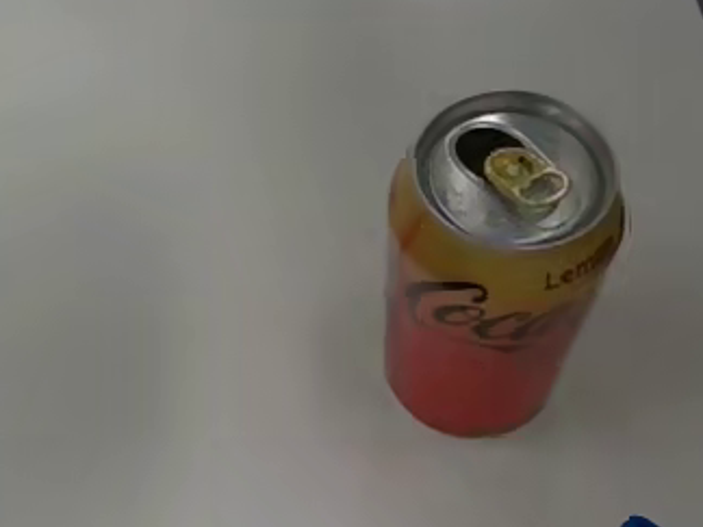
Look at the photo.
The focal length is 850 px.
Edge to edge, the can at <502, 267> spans 6.1 centimetres.
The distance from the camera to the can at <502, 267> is 22.2 centimetres.
